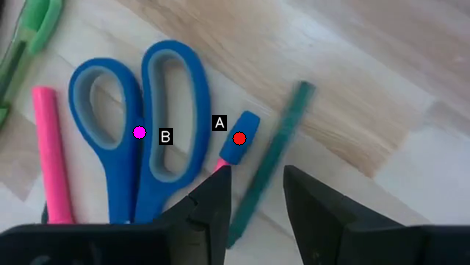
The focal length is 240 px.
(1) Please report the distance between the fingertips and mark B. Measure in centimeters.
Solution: about 6.3 cm
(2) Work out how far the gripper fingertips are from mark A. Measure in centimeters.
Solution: about 1.9 cm
